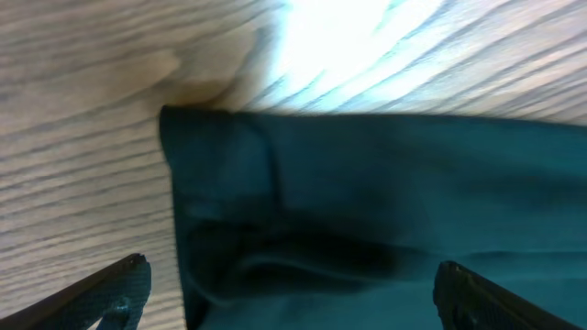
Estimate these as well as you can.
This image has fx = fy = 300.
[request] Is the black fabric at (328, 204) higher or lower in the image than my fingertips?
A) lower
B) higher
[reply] B
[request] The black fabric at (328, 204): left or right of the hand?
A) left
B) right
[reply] B
